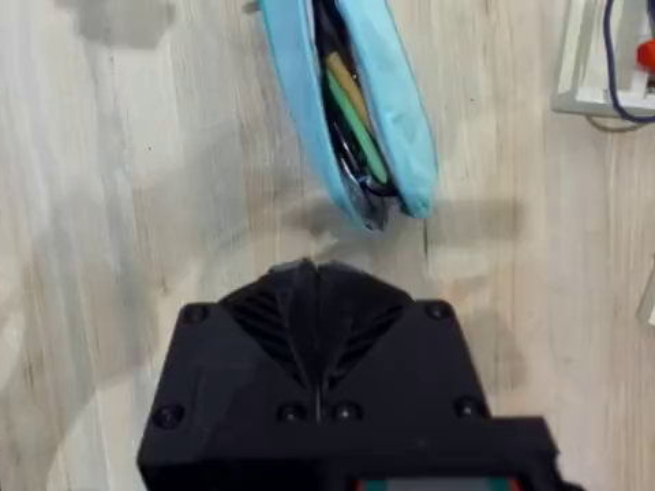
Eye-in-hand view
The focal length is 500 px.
measured depth of the bag located at (347, 101) (inches):
13
the point at (536, 153) camera distance (inches):
15
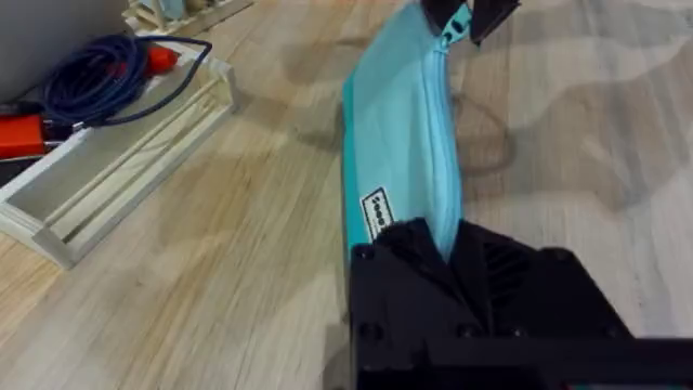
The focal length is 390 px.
measured depth of the point at (112, 295) (inches):
10
the teal bag located at (401, 141) camera distance (inches):
8
